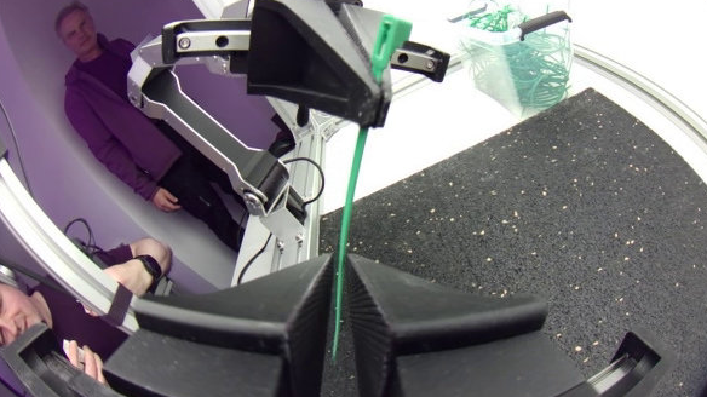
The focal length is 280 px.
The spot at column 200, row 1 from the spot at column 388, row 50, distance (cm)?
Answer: 73.8 cm
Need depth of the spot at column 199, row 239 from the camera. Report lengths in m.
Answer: 1.313 m
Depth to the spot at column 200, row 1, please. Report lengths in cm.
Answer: 48.2 cm
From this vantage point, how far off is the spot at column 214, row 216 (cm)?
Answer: 120.8 cm
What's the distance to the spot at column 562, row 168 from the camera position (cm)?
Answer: 29.6 cm
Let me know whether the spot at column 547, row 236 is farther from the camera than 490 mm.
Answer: no
